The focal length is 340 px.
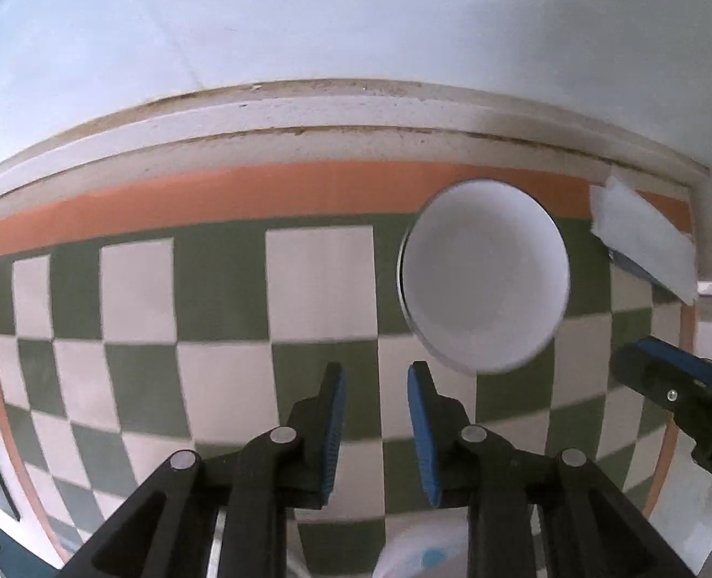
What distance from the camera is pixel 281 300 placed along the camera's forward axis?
228 mm

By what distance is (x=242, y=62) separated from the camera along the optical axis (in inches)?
6.16

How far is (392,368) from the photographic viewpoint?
9.16 inches

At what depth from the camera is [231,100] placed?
0.189 m

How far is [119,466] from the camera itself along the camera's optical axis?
21.8 centimetres

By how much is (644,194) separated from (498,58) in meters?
0.251

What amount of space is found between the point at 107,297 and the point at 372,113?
254 millimetres

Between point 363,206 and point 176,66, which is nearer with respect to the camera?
point 176,66

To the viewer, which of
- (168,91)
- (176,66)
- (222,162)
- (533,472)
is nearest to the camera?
(533,472)

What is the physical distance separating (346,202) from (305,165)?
41mm

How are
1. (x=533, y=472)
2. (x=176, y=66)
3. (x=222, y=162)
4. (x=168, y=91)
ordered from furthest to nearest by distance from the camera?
(x=222, y=162) → (x=168, y=91) → (x=176, y=66) → (x=533, y=472)

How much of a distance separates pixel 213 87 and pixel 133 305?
0.563ft

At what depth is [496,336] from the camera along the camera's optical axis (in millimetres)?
192

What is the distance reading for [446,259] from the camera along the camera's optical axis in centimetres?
19.2

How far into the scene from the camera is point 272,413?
0.746 ft

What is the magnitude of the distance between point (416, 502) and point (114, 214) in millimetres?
346

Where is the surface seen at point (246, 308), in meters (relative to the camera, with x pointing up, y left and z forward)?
(-0.014, 0.077, 0.226)

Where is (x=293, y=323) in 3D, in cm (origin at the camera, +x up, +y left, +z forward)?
(-2.4, 4.3, 22.8)

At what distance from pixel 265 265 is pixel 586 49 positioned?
0.835ft

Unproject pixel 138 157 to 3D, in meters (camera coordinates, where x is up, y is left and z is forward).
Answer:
(0.108, 0.183, 0.219)

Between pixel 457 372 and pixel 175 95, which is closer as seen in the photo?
pixel 175 95

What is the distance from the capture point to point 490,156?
0.778 ft

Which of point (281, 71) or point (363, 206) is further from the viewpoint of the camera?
point (363, 206)
